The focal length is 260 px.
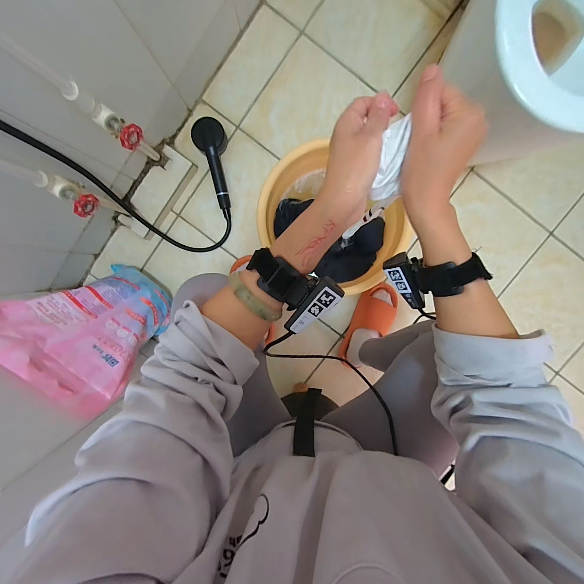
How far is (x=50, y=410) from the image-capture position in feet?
1.46

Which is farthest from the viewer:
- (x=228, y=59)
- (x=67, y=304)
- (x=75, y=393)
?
(x=228, y=59)

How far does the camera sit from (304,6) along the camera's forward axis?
2.414 ft

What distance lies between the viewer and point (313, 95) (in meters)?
0.72

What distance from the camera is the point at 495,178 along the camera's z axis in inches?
30.33

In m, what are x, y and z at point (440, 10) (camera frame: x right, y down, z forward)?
(0.406, -0.773, 0.716)

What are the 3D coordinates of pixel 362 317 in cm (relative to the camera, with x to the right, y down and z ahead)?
(20.7, 7.4, 76.7)

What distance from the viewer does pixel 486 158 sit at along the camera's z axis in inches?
29.46

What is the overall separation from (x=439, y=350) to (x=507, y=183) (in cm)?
76.4

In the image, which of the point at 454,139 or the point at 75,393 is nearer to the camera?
the point at 454,139

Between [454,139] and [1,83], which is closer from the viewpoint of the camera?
[454,139]

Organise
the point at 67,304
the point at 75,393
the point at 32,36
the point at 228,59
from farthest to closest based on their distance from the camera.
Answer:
the point at 228,59 > the point at 67,304 > the point at 75,393 > the point at 32,36

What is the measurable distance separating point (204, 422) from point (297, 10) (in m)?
1.04

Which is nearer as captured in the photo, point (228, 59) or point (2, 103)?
point (2, 103)

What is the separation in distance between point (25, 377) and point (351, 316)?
0.74 meters

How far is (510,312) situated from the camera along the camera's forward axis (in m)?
0.80

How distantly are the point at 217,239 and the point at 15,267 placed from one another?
2.079 ft

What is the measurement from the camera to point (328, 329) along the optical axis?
0.81 m

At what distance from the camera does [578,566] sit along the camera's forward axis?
0.517ft

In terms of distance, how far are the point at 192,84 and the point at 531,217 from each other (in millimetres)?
1042

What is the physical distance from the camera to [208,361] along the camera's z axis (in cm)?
24.2

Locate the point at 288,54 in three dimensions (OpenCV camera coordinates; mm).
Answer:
(-10, -651, 715)

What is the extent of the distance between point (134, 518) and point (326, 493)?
0.16m
